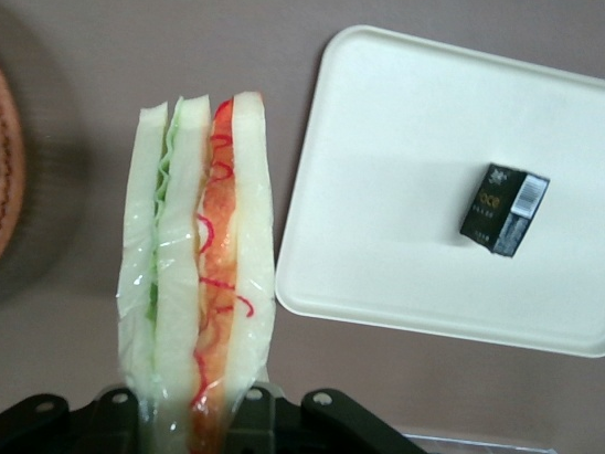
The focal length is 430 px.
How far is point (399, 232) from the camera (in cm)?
40.5
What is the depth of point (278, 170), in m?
0.386
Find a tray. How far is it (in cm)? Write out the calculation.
Position in the image: (412, 114)
Edge pixels: (437, 333), (478, 52)
Size in the image = √((478 - 437)² + (333 - 52)²) = 284 px
Physical size ≈ 27.2 cm
Depth = focal length · physical size / size in the image = 430 · 27.2 / 284 = 41.2 cm
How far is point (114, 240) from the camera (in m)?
0.391
